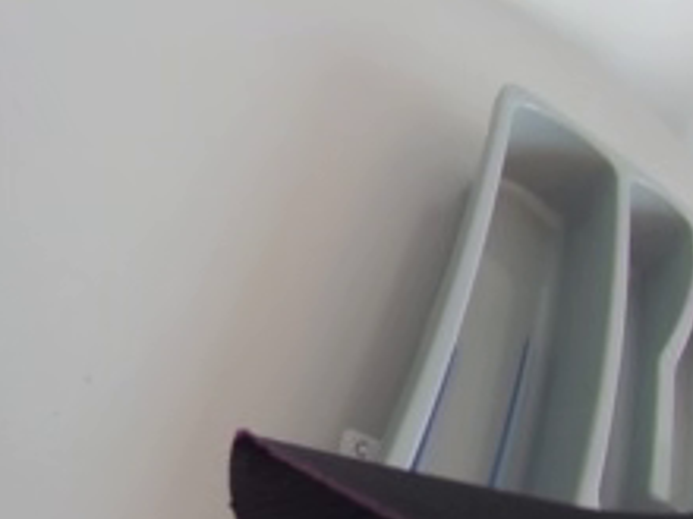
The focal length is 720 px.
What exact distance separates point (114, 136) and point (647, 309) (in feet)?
1.060

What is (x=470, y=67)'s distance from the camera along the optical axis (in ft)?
1.733

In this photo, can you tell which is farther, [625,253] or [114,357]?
[625,253]

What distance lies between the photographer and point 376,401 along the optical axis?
30.9 cm

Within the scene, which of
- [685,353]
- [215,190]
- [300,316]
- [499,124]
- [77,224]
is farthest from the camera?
[685,353]

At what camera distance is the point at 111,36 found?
1.274 ft

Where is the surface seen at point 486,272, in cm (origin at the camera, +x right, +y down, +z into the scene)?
(7.7, 0.7, 38.7)

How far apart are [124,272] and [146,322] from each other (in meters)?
0.026

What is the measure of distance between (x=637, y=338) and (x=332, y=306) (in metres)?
0.200

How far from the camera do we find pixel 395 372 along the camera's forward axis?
12.69 inches

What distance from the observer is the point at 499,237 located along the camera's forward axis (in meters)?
0.409

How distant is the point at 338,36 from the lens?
0.480 meters

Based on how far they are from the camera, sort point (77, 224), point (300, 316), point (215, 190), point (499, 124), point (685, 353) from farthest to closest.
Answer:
point (685, 353), point (499, 124), point (215, 190), point (300, 316), point (77, 224)

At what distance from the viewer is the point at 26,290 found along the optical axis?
26.8 centimetres

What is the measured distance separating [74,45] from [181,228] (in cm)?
13.9

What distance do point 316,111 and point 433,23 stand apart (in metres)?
0.192

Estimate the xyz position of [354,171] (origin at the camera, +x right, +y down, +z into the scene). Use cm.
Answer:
(0.5, -4.8, 39.5)

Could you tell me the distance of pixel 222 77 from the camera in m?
0.400

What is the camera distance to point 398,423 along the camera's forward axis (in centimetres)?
25.5

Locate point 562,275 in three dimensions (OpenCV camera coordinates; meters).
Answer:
(0.126, 0.009, 0.400)

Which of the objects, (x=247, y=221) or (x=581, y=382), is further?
(x=247, y=221)

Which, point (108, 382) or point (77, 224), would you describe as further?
point (77, 224)

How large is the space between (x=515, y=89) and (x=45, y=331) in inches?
11.41
